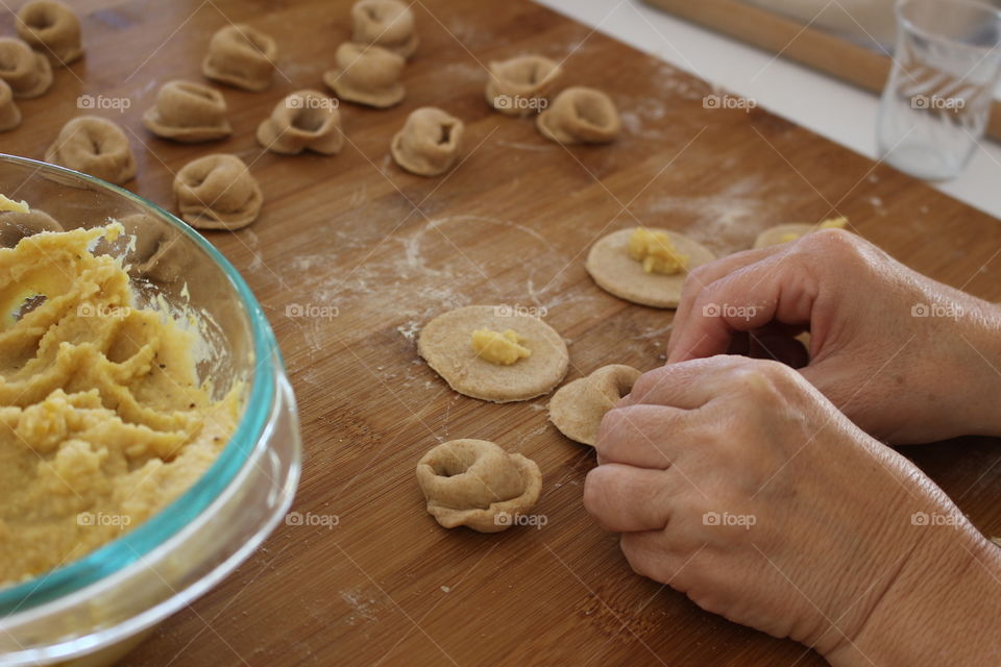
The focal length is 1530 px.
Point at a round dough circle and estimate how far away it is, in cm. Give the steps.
Location: (487, 374)
Edge pixels: (417, 340), (566, 368)
Apparent size = √((566 − 417)² + (368 − 340)²) = 152 px
True size ≈ 6.3 cm
Depth = focal length × true size / apparent size = 1530 × 6.3 / 152 = 63.4 cm
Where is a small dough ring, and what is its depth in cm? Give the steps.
Location: (478, 485)
Edge pixels: (417, 477), (539, 492)
Apparent size = √((539 − 417)² + (492 − 477)²) = 123 px
True size ≈ 4.6 cm
Depth = focal length × true size / apparent size = 1530 × 4.6 / 123 = 57.2 cm
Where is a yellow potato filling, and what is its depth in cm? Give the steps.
Location: (655, 252)
Edge pixels: (631, 236), (682, 269)
Apparent size = √((682 − 631)² + (269 − 236)²) = 61 px
True size ≈ 2.8 cm
Depth = focal length × true size / apparent size = 1530 × 2.8 / 61 = 70.2 cm
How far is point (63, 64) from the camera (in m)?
0.785
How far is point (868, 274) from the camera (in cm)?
59.8
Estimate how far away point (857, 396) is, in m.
0.593
